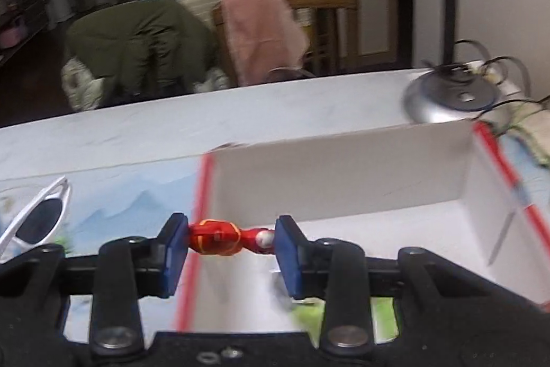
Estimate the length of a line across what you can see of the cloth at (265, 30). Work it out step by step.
Actual size ≈ 21.9 cm
Endpoints: (227, 42), (294, 21)
Apparent size = √((294 − 227)² + (42 − 21)²) = 70 px
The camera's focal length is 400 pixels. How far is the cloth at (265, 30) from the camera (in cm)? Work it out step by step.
Distance = focal length × actual size ÷ apparent size = 400 × 21.9 ÷ 70 = 125.1 cm
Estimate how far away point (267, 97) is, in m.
0.669
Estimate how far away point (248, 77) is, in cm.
124.3
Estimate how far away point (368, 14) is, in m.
2.113
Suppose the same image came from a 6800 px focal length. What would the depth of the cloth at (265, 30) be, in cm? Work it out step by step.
Distance = focal length × actual size ÷ apparent size = 6800 × 21.9 ÷ 70 = 2127.4 cm
